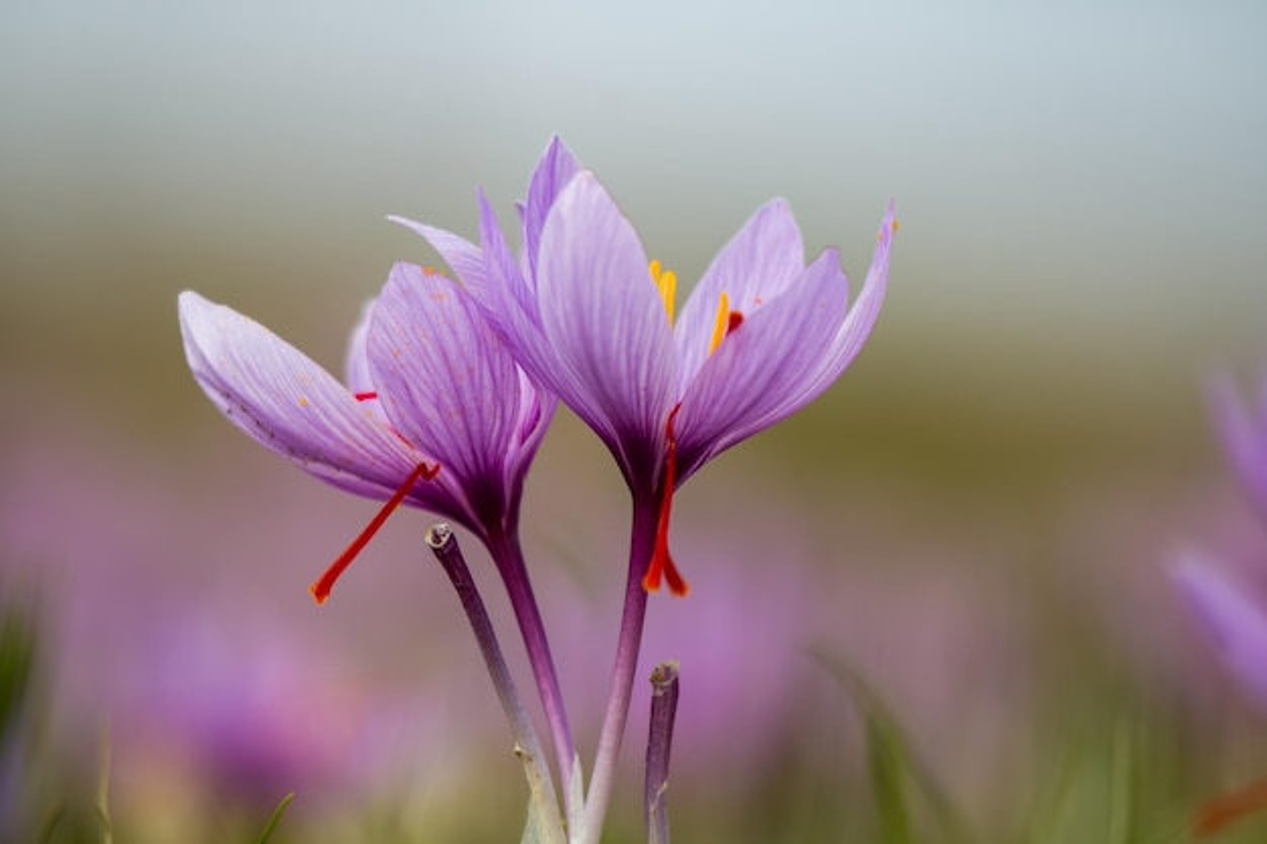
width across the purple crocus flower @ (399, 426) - 4 centimeters.
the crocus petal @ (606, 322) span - 4 centimeters.
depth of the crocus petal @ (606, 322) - 31 centimeters.
